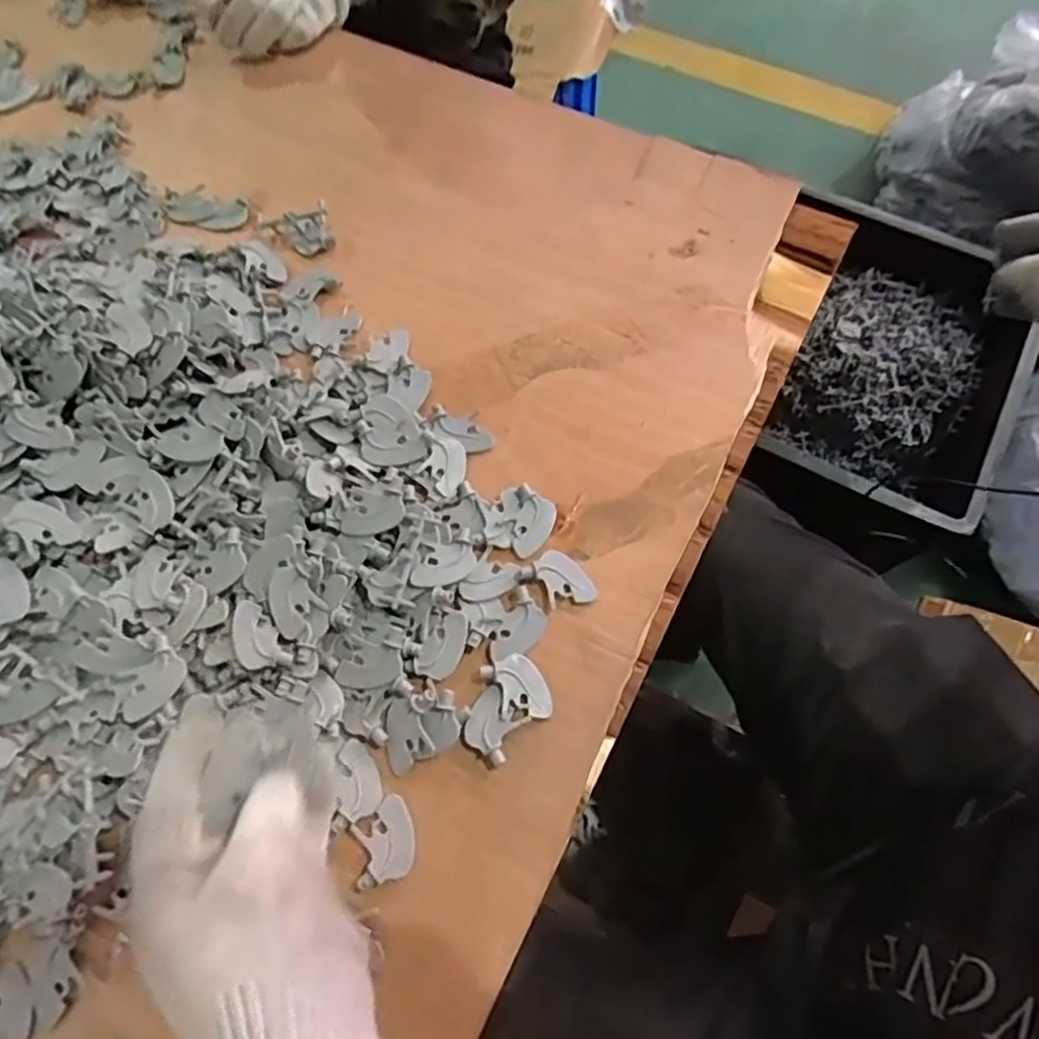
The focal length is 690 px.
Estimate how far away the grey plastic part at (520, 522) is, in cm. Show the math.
Endpoints: (532, 489), (492, 547)
Physical span ≈ 4.7 cm
Span in pixels = √((532 - 492)² + (547 - 489)²) = 70 px
Depth = focal length · physical span / span in pixels = 690 · 4.7 / 70 = 46.3 cm
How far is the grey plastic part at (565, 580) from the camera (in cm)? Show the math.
Endpoints: (549, 549), (580, 604)
Physical span ≈ 4.1 cm
Span in pixels = √((580 - 549)² + (604 - 549)²) = 63 px
Depth = focal length · physical span / span in pixels = 690 · 4.1 / 63 = 44.9 cm
